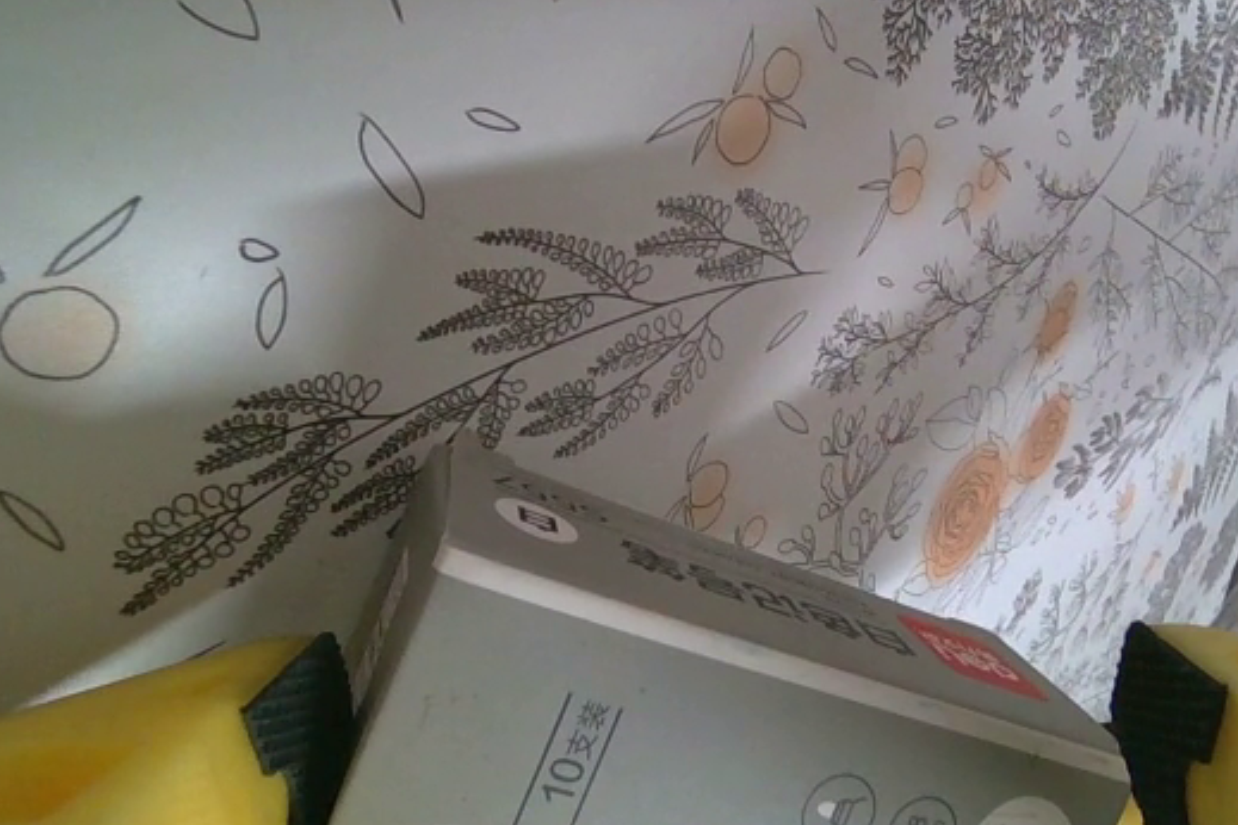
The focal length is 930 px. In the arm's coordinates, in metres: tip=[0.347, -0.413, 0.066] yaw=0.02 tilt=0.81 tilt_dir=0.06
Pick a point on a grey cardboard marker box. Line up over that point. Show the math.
Grey cardboard marker box: pixel (661, 716)
Spot straight below the gripper: (732, 672)
Error right in the picture ≈ -0.007 m
Error up in the picture ≈ -0.003 m
Picture right, in the arm's axes = (cos(yaw), sin(yaw)) = (cos(0.02), sin(0.02)) = (1.000, 0.020)
Picture up, in the arm's axes = (-sin(yaw), cos(yaw)) = (-0.020, 1.000)
Move = error right × picture right + error up × picture up = -0.007 × (1.000, 0.020) + (-0.003) × (-0.020, 1.000) = (-0.007, -0.003) m
Target = tip + move = (0.347, -0.413) + (-0.007, -0.003) = (0.340, -0.416) m
Distance to move = √((-0.007)² + (-0.003)²) = 0.008 m
Already lined up (within 0.02 m)? 0.008 < 0.02, so yes
